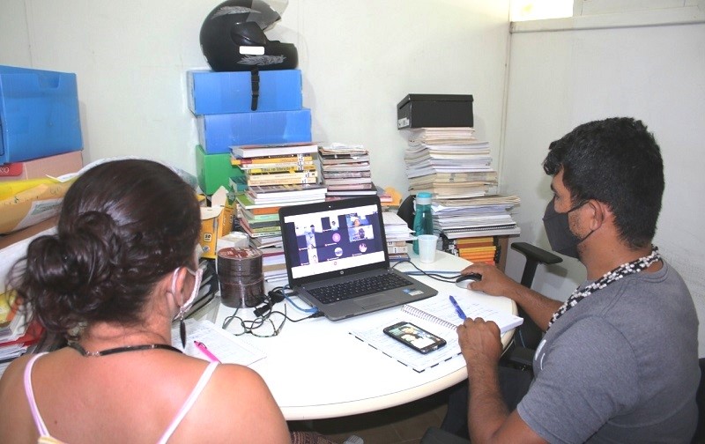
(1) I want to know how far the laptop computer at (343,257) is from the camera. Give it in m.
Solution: 1.755
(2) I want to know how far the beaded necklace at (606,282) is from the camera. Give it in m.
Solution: 1.358
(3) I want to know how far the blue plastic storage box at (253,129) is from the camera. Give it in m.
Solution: 2.064
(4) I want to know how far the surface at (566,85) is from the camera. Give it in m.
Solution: 2.247
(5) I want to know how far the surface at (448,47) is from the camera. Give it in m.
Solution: 2.454
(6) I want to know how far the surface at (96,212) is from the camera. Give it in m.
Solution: 1.045
